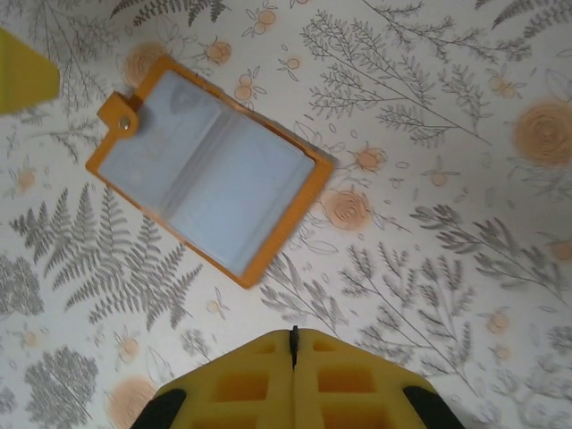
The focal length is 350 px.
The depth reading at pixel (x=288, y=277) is 0.241 m.
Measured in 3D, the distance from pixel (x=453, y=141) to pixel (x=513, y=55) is 0.073 m.
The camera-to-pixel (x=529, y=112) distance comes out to 0.233 m.
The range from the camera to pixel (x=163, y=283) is 0.251 m.
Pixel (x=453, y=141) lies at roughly 0.237 m from the camera.
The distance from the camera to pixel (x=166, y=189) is 0.247 m.
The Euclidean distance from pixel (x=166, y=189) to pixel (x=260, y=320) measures 0.113 m.
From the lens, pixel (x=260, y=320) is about 0.240 m away.
